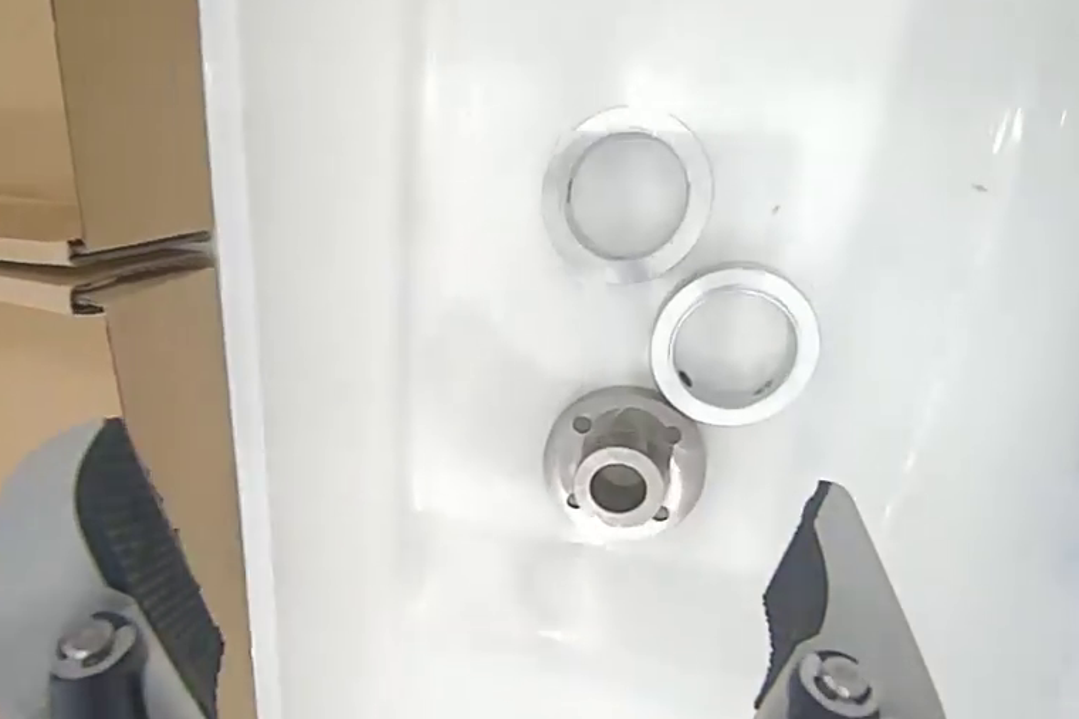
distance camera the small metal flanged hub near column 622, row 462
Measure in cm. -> Around 22.0 cm.
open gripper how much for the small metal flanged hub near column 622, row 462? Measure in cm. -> Around 5.4 cm.
